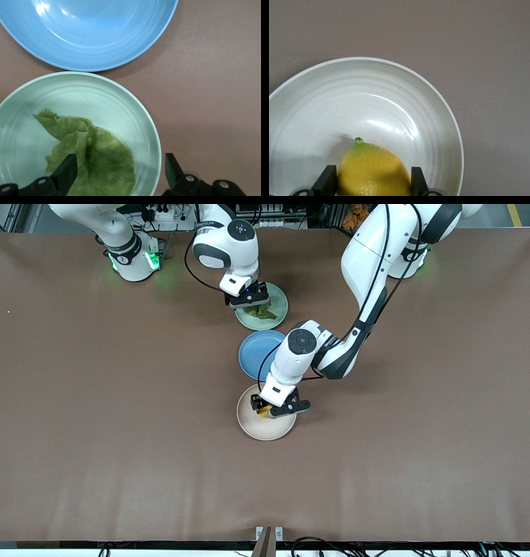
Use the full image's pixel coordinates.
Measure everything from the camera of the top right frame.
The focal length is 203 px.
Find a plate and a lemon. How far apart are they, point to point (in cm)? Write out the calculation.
Plate: pixel (321, 108), depth ≈ 17.4 cm
Lemon: pixel (373, 186), depth ≈ 13.2 cm
Offset across the image ≈ 6.9 cm
Depth offset = 17.4 - 13.2 = 4.2 cm
Total distance = √(offset across the image² + depth offset²) = √(6.9² + 4.2²) = 8.1 cm
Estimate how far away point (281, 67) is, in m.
0.172
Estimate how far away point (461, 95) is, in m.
0.231
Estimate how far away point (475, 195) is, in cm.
23.9
